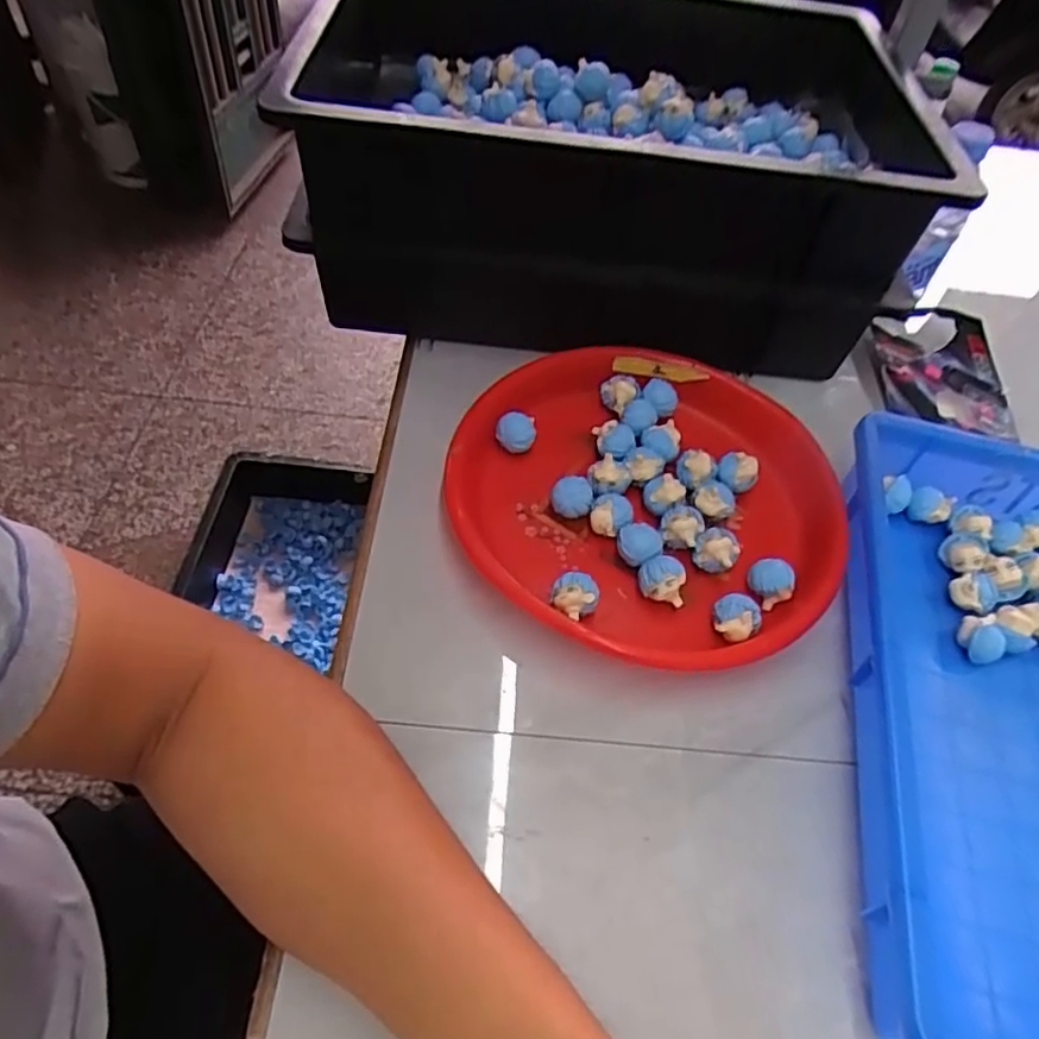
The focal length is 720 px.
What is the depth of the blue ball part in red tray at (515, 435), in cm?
51.0
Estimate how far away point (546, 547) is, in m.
0.462
